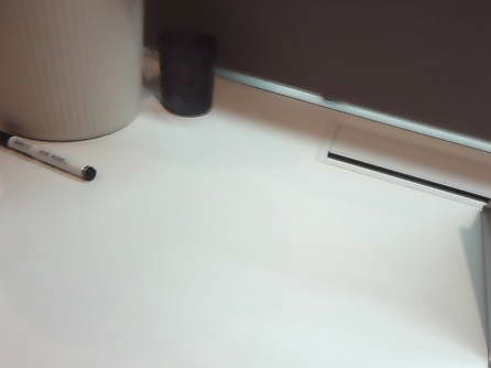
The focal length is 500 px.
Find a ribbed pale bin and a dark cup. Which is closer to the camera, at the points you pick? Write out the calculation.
Ribbed pale bin: pixel (52, 45), depth ≈ 53.1 cm
Dark cup: pixel (186, 72), depth ≈ 68.4 cm
Depths: 53.1 < 68.4
Answer: ribbed pale bin
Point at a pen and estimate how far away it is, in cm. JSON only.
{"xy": [41, 153], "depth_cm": 57.8}
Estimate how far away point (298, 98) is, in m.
0.82
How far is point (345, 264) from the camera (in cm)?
54.2
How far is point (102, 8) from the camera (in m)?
0.54
